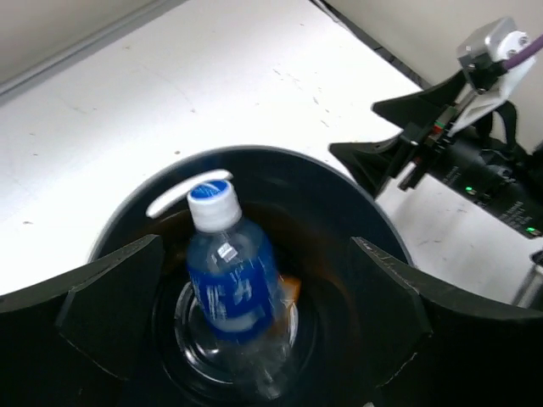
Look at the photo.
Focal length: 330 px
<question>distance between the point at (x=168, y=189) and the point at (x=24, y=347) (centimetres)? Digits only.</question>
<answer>15.3</answer>
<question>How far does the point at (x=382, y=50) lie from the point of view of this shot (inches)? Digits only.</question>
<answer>25.5</answer>
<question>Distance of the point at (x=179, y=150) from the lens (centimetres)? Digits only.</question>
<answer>47.0</answer>
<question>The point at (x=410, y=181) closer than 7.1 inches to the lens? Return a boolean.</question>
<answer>False</answer>
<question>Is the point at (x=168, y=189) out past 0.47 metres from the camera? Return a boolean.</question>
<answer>False</answer>
